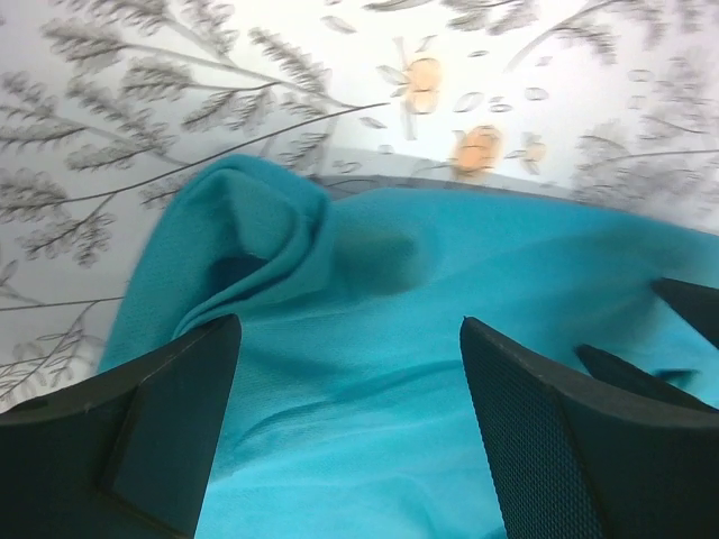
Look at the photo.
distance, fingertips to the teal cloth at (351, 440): 0.090 m
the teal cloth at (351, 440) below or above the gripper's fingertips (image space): below
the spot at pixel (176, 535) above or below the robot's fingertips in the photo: below
